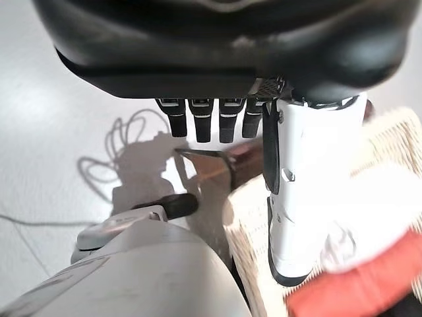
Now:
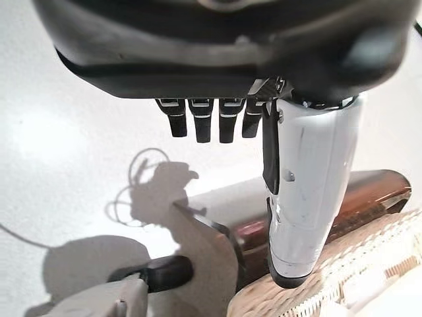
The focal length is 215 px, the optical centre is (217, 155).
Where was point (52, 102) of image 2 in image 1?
[41, 67]
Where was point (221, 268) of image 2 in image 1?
[222, 198]
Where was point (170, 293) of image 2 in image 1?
[182, 220]
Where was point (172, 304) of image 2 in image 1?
[185, 228]
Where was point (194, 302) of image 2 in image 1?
[203, 225]
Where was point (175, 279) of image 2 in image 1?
[185, 210]
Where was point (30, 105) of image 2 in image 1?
[21, 73]
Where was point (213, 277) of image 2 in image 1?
[216, 205]
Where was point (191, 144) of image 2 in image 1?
hidden
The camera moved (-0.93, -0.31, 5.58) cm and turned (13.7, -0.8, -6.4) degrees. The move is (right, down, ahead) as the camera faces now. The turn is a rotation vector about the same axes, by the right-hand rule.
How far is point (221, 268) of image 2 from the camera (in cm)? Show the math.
Match in image 1: (222, 198)
Lens distortion: small
Corrected for the turn = (222, 198) rotated by (-13.7, 0.8, 6.4) degrees = (217, 256)
Shift in y = 256 - 268 = -12 px
Pixels from centre = 256 - 155 = 101 px
Depth = (focal length × move down - pixels from centre × move ahead) / shift = (215 × (-0.31) - 101 × 5.58) / (-12) = (-66.65 - 563.58) / (-12) = -630.23 / (-12) = 52.5 cm
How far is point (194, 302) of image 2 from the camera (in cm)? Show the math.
Match in image 1: (203, 225)
Lens distortion: small
Corrected for the turn = (203, 225) rotated by (-13.7, 0.8, 6.4) degrees = (193, 286)
Shift in y = 286 - 302 = -16 px
Pixels from centre = 286 - 155 = 131 px
Depth = (focal length × move down - pixels from centre × move ahead) / shift = (215 × (-0.31) - 131 × 5.58) / (-16) = (-66.65 - 730.98) / (-16) = -797.63 / (-16) = 49.9 cm
